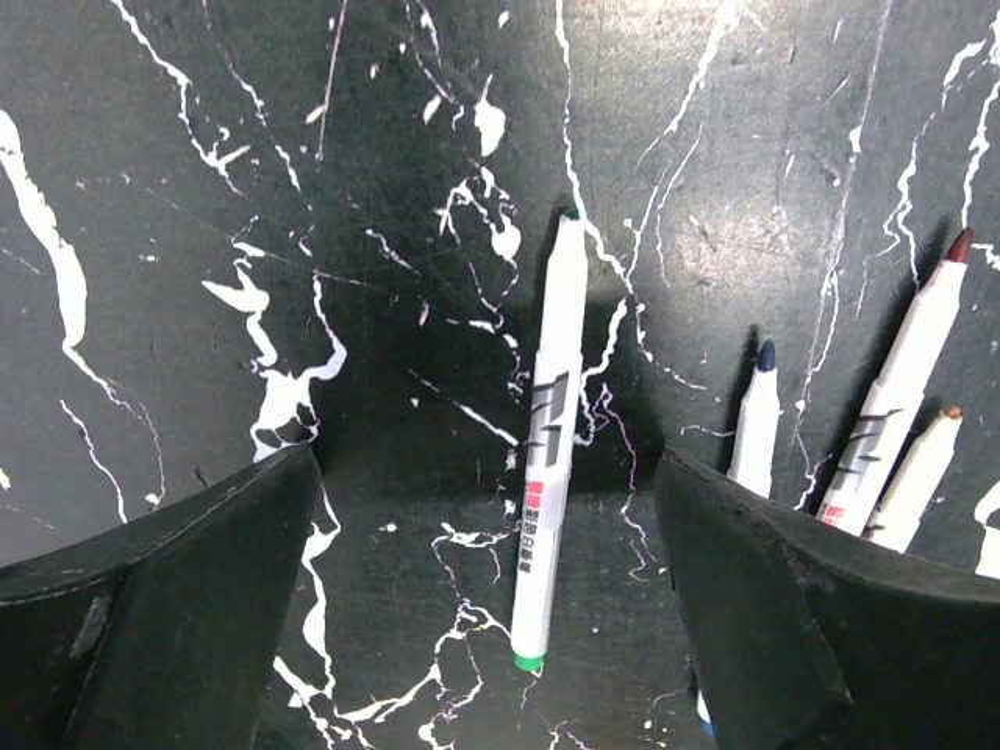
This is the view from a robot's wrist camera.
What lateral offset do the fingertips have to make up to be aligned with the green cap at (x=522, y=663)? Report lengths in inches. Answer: That's 0.5 in to the right.
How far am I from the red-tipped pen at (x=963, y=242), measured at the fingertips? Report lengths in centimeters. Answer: approx 11.0 cm
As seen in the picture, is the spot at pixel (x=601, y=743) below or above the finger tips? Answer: In the picture, the spot at pixel (x=601, y=743) is below the finger tips.
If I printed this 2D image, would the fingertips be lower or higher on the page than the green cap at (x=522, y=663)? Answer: In the 2D image, the fingertips appear higher than the green cap at (x=522, y=663).
